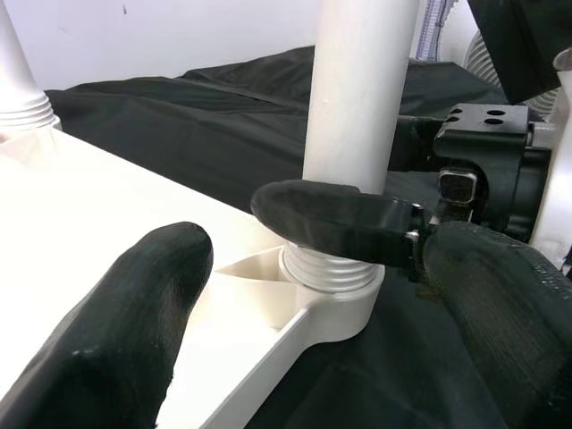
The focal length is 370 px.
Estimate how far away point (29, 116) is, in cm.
31.3
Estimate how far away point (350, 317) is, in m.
0.19
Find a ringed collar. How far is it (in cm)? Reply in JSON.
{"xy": [327, 273], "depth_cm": 17.7}
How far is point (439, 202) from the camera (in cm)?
13.9
